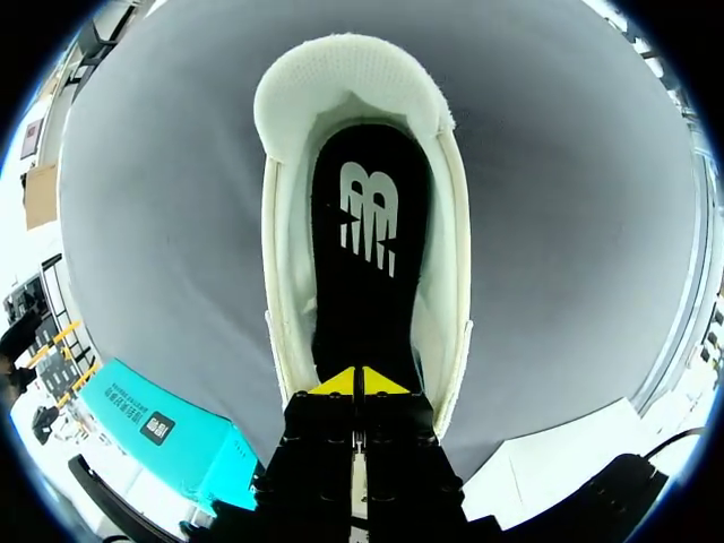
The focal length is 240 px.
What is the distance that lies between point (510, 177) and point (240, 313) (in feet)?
0.807

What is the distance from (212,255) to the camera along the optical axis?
17.8cm

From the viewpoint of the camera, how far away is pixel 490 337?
0.587ft

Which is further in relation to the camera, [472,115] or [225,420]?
[225,420]

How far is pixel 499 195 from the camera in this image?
0.458 feet

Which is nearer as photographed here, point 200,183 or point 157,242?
point 200,183

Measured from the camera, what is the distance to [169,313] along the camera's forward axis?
8.32 inches

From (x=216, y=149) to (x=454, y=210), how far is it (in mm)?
181

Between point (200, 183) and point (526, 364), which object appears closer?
point (200, 183)

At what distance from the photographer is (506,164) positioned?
13.1 cm

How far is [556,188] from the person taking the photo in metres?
0.129

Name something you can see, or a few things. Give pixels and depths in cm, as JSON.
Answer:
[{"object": "black insole", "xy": [368, 226], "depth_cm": 12.0}]

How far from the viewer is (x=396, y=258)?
0.124 m

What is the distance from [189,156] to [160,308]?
0.593 ft

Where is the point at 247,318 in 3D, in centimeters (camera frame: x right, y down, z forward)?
(-10.1, 3.7, 19.6)

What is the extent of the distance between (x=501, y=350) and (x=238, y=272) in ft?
0.788

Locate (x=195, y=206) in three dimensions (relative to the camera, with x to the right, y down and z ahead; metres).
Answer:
(-0.142, -0.061, 0.164)

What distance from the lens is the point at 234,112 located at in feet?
0.438
